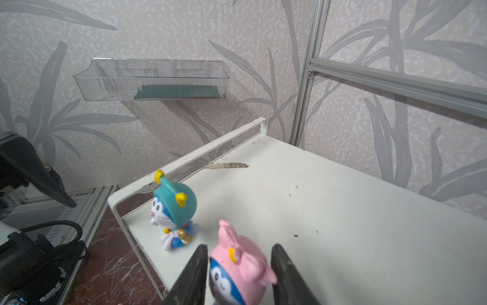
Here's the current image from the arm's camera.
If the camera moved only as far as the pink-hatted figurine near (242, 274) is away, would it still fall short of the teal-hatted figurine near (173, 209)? Yes
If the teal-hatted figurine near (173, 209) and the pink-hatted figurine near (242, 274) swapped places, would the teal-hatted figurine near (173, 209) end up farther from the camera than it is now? No
